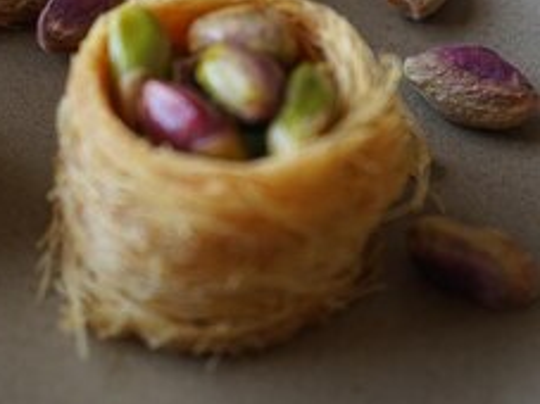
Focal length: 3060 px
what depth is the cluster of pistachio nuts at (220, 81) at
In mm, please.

367 millimeters

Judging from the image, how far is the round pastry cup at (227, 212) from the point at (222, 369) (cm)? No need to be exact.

3 centimeters

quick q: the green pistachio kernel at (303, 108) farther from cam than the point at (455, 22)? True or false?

False

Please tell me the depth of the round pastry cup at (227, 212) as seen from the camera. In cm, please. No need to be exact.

36 centimeters

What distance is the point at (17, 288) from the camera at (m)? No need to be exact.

0.39 meters

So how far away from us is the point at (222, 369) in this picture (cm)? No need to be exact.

38 centimeters

